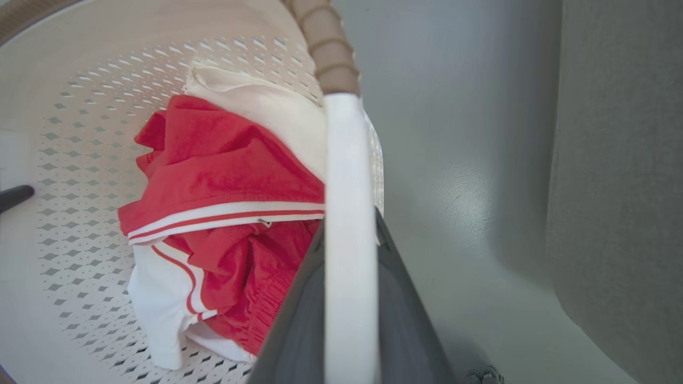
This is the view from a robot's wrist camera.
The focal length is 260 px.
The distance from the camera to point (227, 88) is 169 mm.
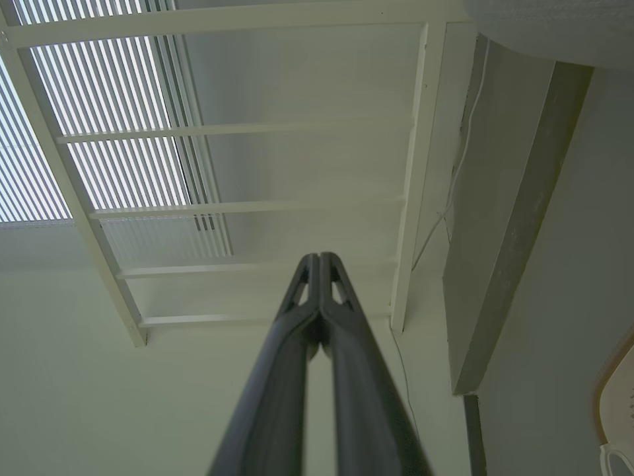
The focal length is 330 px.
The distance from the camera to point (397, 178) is 1004 mm.
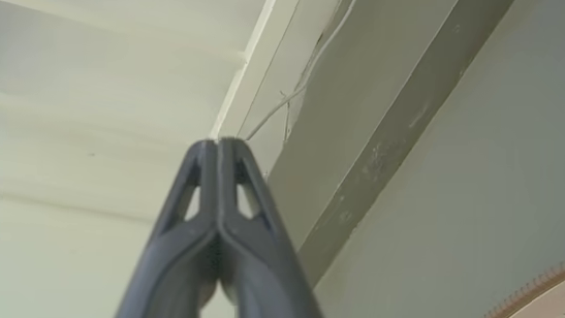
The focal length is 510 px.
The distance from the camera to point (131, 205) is 989 mm.
